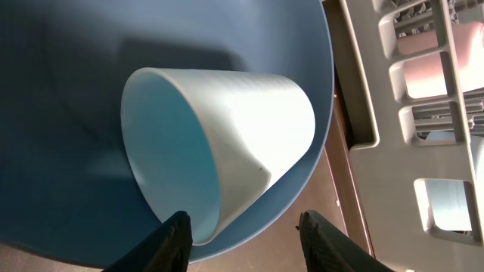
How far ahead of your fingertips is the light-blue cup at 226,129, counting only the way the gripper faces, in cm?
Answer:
Something like 0.9 cm.
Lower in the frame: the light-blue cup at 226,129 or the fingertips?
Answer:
In the frame, the fingertips appear lower than the light-blue cup at 226,129.
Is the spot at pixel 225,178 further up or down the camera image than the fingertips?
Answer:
The spot at pixel 225,178 is further up in the camera image.
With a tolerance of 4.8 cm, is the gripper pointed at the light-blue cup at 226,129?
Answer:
Yep
